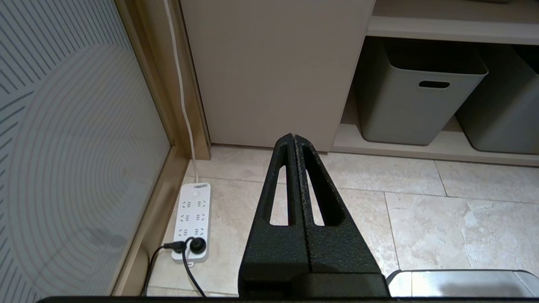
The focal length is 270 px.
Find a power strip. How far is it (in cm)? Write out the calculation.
Pixel: (193, 201)
Opposite edges: (176, 221), (209, 223)
Size in pixels = sqrt((209 - 176)^2 + (223 - 221)^2) = 33 px
Real size ≈ 9.1 cm
Distance = focal length * real size / size in pixels = 270 * 9.1 / 33 = 74.5 cm
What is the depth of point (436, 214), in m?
0.80
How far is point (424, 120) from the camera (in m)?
0.82
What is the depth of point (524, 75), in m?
0.71
